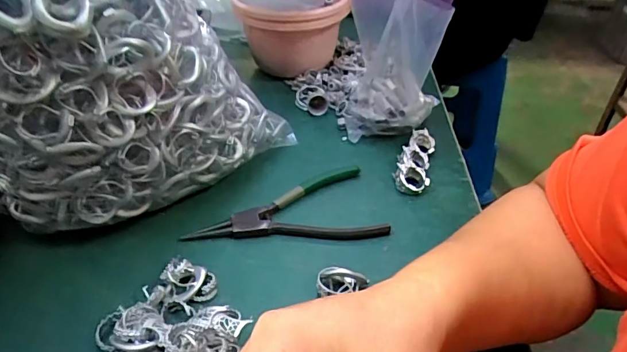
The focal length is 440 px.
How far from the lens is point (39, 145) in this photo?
284mm

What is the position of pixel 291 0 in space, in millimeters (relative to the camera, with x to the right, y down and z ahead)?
(-23, -185, 464)

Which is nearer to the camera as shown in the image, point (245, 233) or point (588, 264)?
point (588, 264)

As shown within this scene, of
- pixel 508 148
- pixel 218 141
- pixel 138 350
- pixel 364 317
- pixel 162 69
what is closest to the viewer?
pixel 364 317

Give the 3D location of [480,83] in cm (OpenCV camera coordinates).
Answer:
(41.1, -22.9, 109.1)

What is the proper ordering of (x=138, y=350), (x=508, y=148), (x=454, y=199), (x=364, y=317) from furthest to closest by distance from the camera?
(x=508, y=148) > (x=454, y=199) > (x=138, y=350) > (x=364, y=317)

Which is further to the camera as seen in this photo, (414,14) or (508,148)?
(508,148)

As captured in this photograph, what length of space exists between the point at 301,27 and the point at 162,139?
24.9cm

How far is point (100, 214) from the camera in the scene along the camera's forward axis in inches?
13.53

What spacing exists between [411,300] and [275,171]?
268 millimetres

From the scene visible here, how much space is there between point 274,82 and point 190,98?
0.806 ft

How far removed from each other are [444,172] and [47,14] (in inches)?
13.63

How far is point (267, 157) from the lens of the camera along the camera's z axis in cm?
45.7

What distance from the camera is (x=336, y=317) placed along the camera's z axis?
0.589ft

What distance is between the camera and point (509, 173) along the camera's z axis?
1450mm

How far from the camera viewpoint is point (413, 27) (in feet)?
1.263

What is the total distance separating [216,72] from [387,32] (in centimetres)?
18.3

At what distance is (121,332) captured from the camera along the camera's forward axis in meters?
0.268

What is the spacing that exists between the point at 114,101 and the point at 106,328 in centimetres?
15.1

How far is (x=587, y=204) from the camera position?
0.827 feet

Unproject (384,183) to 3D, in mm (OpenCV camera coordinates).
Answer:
(68, 7, 422)

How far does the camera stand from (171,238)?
1.215 ft
